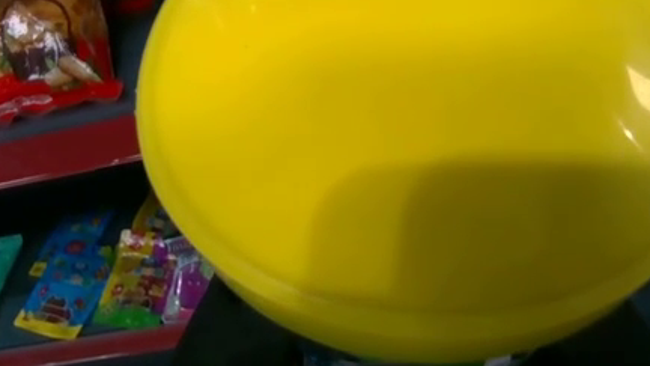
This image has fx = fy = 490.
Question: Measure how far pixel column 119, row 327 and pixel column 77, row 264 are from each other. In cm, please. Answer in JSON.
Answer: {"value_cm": 15.4}

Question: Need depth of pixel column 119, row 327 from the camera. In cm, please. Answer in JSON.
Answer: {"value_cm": 76.6}

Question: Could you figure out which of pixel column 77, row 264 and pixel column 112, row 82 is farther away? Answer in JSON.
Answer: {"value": "pixel column 77, row 264"}

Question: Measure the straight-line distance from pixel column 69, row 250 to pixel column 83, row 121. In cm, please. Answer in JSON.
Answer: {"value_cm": 51.3}

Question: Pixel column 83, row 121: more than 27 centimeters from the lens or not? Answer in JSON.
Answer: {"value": true}

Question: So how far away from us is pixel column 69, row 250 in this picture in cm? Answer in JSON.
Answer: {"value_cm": 86.7}

